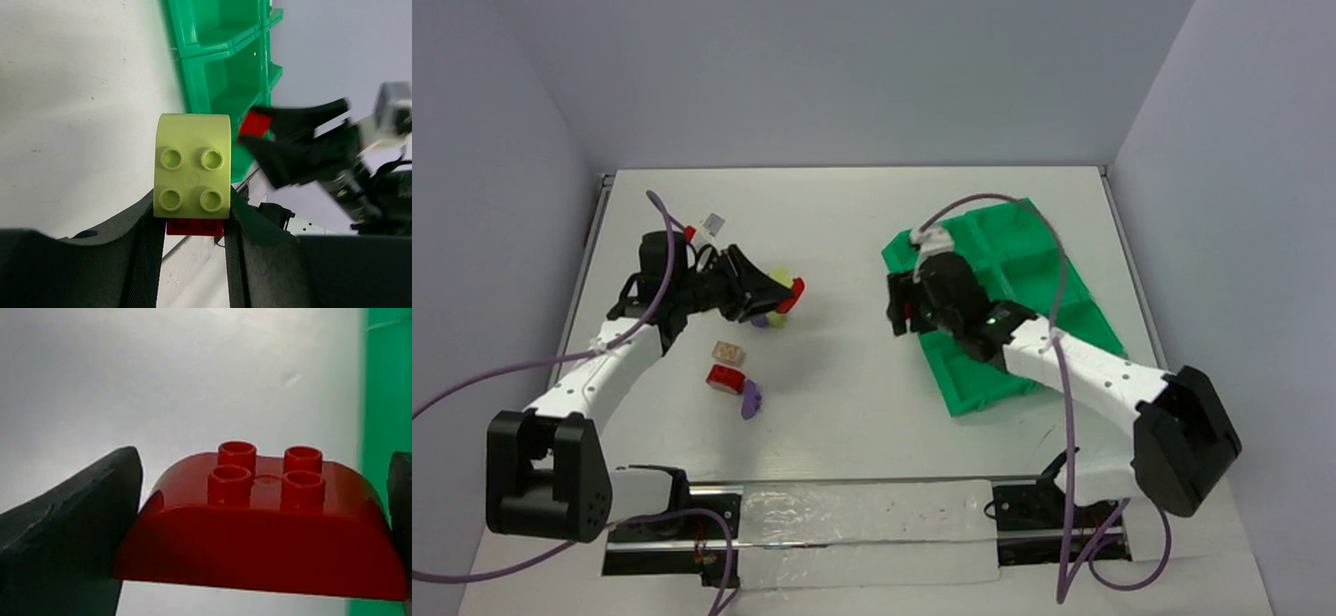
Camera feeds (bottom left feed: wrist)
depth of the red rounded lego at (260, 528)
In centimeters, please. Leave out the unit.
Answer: 11.8
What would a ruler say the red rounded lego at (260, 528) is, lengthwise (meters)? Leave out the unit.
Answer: 0.051
